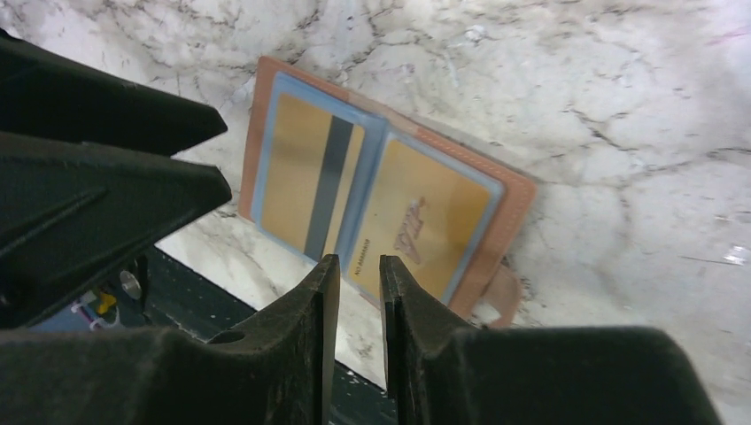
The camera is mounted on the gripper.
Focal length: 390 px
Input: which way to nudge the arm for the gold card at (x=429, y=203), left or right
Reply in plain English.
Output: Right!
Input: Is the card holder at (x=363, y=188) beyond where the jaws end up after a 35 millimetres advance along their pointing direction? (yes/no)
Output: yes
Input: What's the range from the camera to the gold card at (x=429, y=203) in mm? Reply in plain English.
Output: It's 180 millimetres away.
